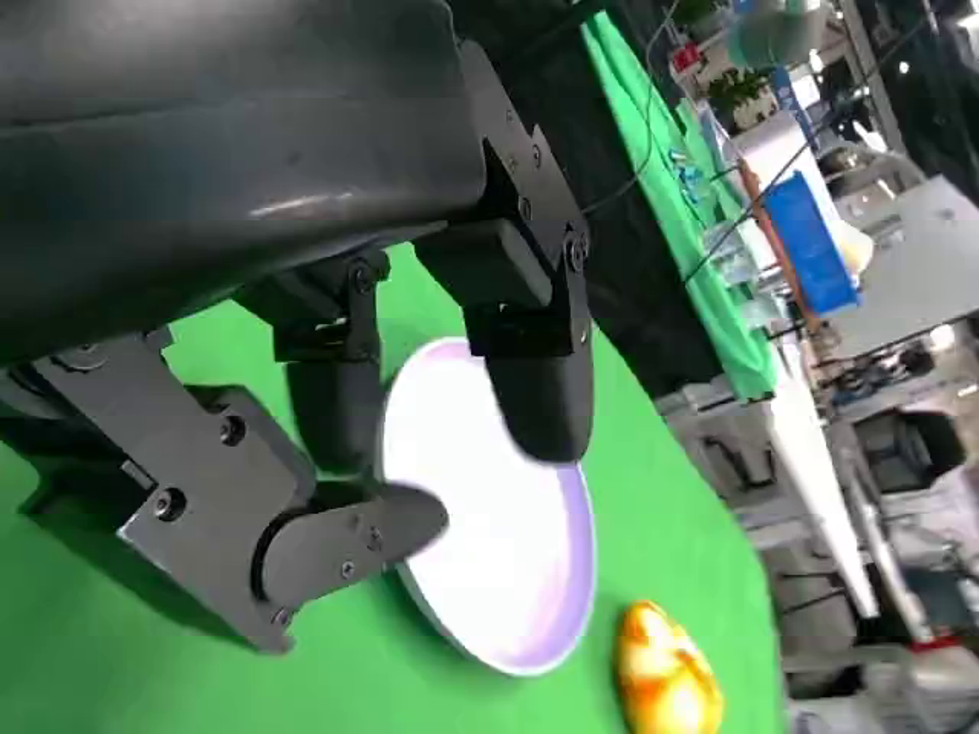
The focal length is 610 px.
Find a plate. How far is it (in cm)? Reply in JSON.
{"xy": [511, 574], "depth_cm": 36.7}
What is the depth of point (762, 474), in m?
3.56
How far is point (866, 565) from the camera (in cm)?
236.5
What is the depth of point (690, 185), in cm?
100.2
